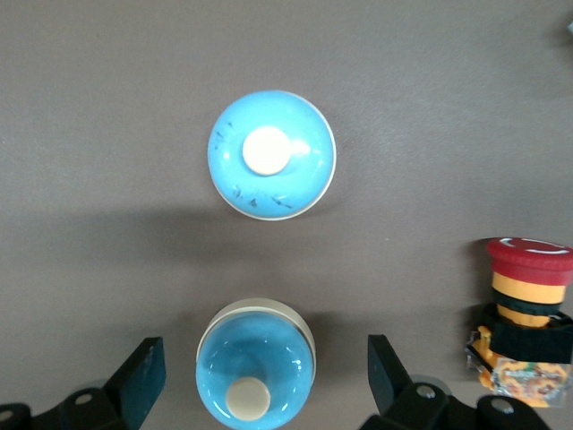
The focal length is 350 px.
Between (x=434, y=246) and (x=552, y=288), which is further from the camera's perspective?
(x=434, y=246)

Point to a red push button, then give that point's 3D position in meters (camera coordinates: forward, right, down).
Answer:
(526,305), at (0.158, 0.110, 0.041)

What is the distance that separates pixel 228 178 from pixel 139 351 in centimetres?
7.8

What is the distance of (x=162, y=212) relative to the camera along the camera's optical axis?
0.606 feet

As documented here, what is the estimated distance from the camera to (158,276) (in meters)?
0.188

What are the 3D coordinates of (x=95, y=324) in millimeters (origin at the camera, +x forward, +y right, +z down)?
(192, -108, 61)

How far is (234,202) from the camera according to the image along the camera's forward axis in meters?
0.158

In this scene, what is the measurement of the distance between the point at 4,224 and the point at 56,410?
134 millimetres

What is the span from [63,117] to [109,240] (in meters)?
0.069

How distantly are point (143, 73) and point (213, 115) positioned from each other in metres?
0.042

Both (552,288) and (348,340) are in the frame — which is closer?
(552,288)

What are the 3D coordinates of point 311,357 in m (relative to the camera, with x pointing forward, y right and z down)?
(0.168, 0.011, 0.069)

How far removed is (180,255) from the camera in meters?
0.187

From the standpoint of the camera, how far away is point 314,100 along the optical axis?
17.7 centimetres

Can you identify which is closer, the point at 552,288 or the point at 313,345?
the point at 552,288

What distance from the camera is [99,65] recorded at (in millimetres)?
178

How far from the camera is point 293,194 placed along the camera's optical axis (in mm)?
151

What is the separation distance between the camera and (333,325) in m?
0.190
